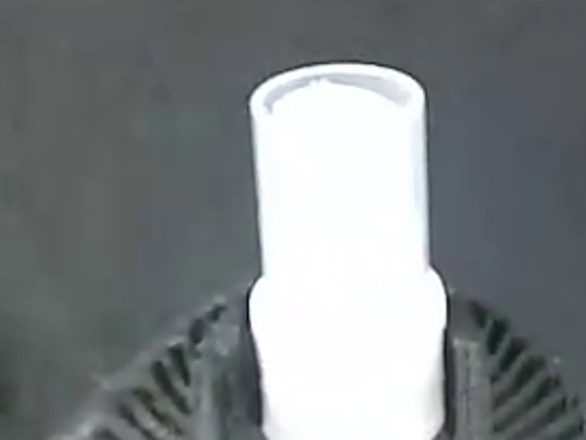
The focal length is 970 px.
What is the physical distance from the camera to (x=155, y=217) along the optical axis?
24.9cm

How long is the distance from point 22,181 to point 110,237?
2.7 cm

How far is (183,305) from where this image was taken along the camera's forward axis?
0.811 feet

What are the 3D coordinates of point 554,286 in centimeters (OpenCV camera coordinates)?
(6.5, 1.7, 23.5)

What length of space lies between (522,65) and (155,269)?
105 mm

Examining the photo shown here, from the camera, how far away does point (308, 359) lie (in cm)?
12.4

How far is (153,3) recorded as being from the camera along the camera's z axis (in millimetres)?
252

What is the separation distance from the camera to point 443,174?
240mm

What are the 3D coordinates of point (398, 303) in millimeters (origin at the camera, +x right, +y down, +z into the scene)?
(13, 11, 123)

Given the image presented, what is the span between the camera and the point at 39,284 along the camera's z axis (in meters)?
0.252

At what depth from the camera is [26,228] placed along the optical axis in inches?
9.99

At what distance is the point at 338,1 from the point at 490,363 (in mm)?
146

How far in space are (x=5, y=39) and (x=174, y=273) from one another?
7.4 cm

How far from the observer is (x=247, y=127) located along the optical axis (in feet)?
0.811

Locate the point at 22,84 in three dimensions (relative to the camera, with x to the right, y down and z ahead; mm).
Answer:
(-68, -35, 256)

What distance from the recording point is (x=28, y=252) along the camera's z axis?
0.253 meters

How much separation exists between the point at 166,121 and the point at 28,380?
0.239 feet

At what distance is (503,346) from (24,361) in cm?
16.0
